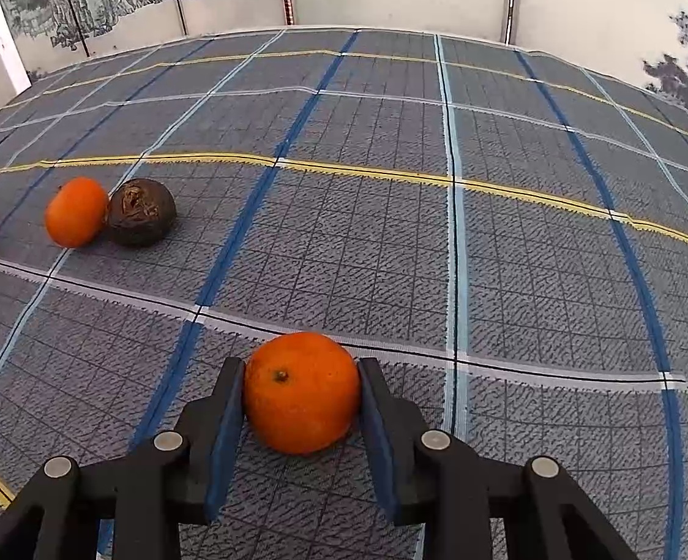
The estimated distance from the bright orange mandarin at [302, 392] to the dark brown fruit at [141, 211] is 122mm.
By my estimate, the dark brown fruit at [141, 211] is 159mm from the camera.
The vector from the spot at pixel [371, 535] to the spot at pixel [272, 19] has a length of 980mm.
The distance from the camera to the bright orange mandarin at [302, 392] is 98mm.
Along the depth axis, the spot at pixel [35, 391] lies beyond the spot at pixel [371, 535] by 23mm.
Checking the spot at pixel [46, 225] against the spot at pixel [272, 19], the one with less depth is the spot at pixel [46, 225].
